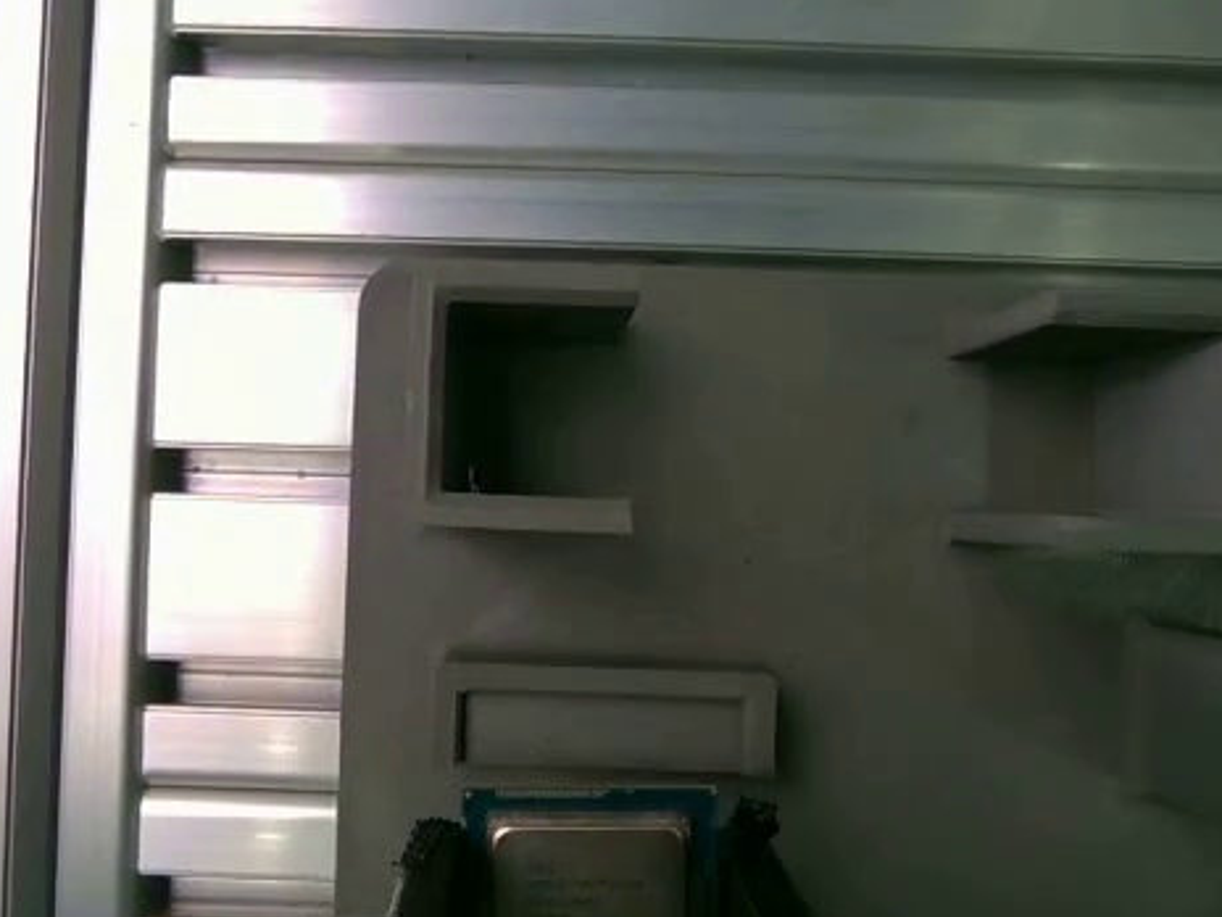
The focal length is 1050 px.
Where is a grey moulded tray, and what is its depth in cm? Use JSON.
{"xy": [1128, 399], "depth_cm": 17.8}
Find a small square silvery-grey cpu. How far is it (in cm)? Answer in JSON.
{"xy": [591, 886], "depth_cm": 15.0}
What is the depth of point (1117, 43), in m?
0.200
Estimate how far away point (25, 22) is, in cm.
20.1
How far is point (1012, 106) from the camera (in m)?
0.201
